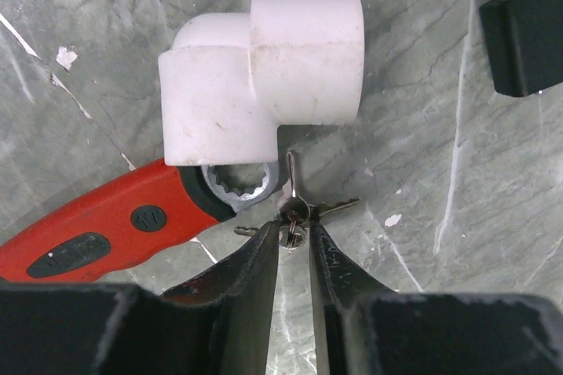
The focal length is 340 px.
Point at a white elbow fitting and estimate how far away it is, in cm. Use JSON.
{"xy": [262, 68], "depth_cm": 8.6}
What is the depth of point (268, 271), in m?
0.108
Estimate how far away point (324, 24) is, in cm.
8.5
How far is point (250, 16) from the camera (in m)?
0.090
